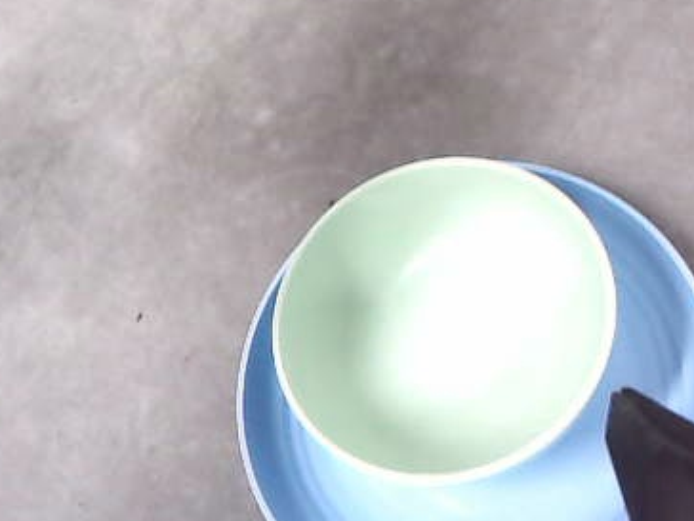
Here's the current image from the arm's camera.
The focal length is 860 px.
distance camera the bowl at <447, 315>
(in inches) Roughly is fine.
16 in
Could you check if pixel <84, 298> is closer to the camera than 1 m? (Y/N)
Y
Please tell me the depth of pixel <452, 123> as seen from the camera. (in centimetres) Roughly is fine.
45 cm
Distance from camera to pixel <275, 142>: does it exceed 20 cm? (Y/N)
Y
